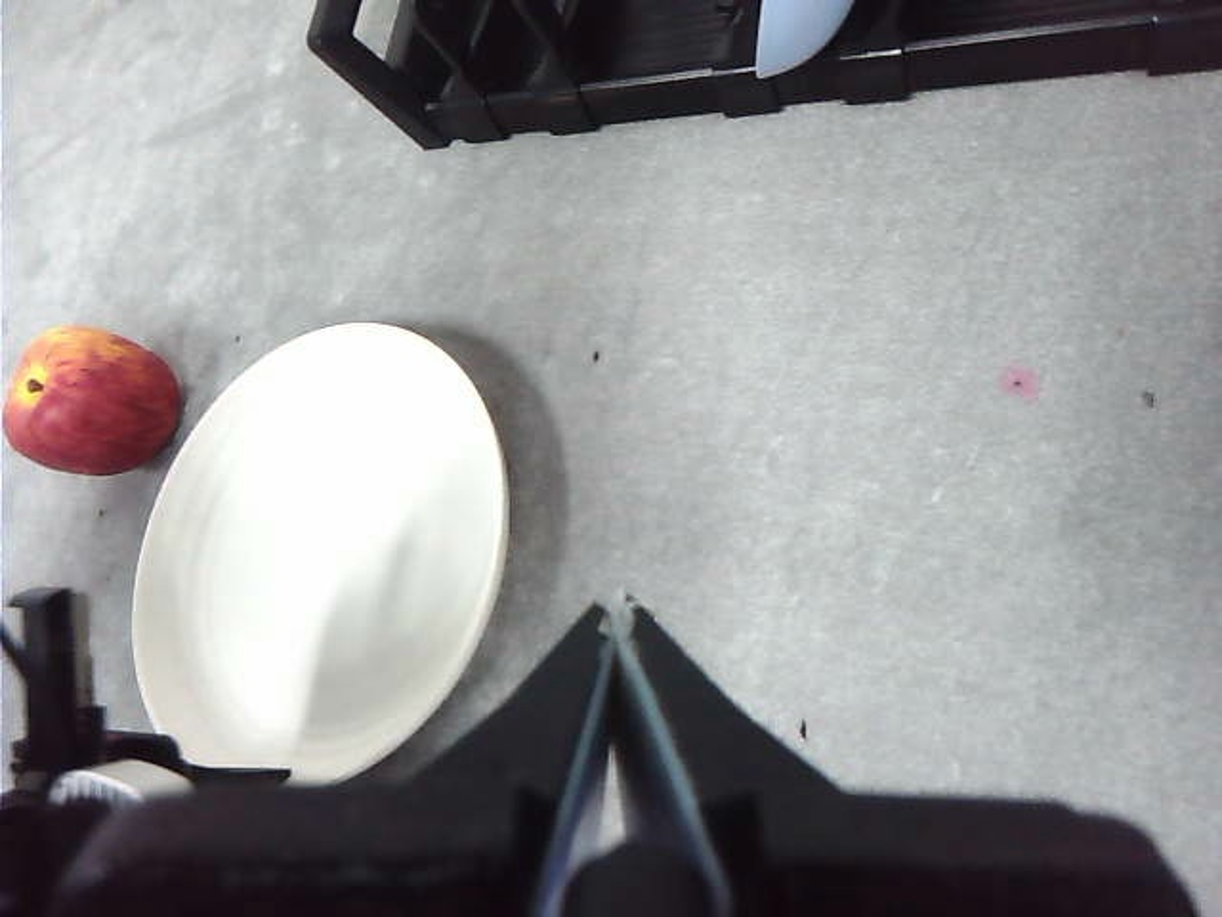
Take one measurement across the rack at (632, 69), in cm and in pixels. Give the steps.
True span ≈ 32.5 cm
Edge pixels: (337, 74), (1184, 74)
Apparent span = 1184 − 337 = 847 px
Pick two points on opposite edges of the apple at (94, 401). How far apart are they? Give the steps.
True span ≈ 7.0 cm
Edge pixels: (71, 472), (117, 334)
Apparent span = √((117 − 71)² + (472 − 334)²) = 145 px
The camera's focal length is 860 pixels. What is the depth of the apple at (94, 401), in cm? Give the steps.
Distance = focal length × true span / apparent span = 860 × 7.0 / 145 = 41.5 cm
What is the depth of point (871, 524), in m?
0.292
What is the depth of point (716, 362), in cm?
33.2
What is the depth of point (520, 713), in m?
0.093
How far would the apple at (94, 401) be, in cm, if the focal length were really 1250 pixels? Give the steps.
Distance = focal length × true span / apparent span = 1250 × 7.0 / 145 = 60.3 cm
